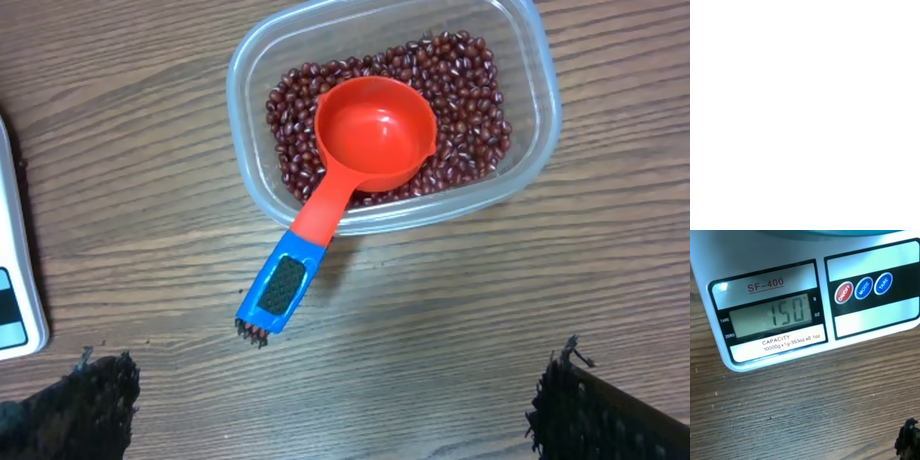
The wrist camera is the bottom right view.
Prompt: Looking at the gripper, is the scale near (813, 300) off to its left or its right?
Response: right

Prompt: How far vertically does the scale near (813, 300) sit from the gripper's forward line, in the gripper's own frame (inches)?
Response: 1.6 up

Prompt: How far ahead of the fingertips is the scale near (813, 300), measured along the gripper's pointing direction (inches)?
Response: 3.2

